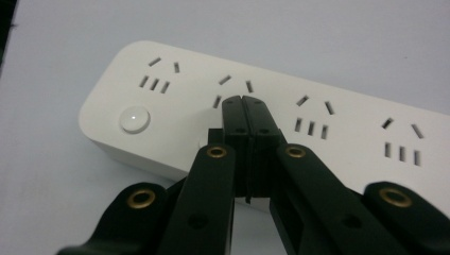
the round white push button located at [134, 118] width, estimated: 1.6 centimetres
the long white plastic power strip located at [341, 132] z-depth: 11.5 centimetres
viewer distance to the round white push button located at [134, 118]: 12.0 centimetres
